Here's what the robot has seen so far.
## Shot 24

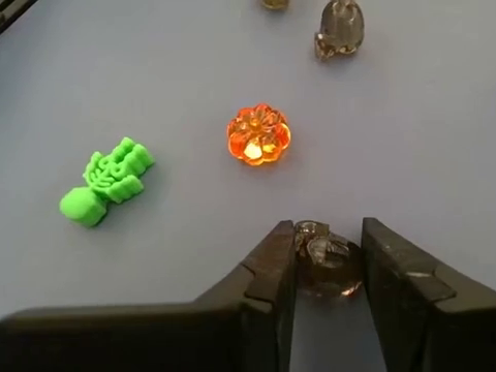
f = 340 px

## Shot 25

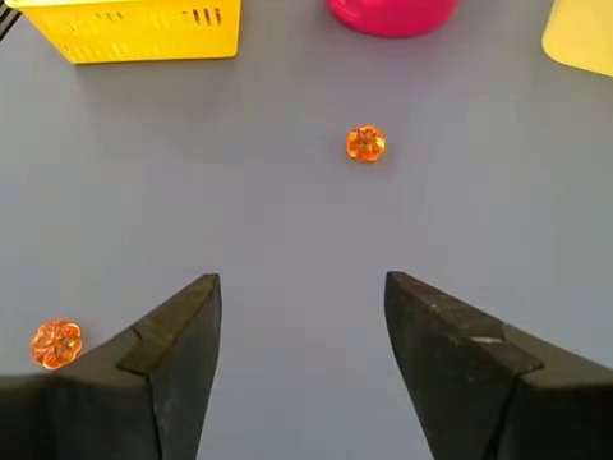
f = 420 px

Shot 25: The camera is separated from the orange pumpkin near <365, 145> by 9.8 in.
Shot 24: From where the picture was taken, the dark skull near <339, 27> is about 5.4 in away.
